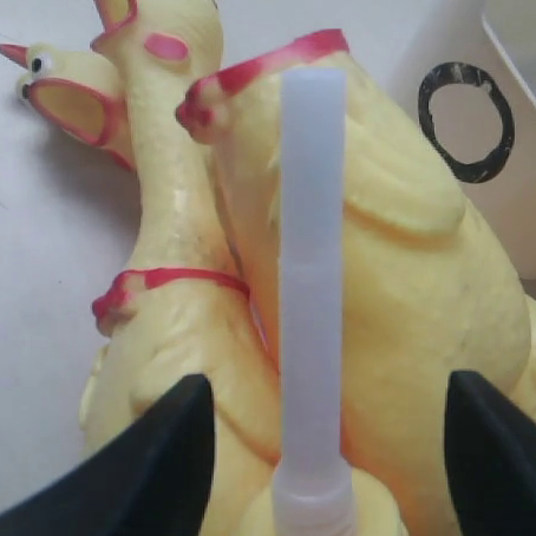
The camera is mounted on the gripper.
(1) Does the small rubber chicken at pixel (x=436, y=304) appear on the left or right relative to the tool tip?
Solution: Right.
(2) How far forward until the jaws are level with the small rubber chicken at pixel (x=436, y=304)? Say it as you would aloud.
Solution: Three centimetres.
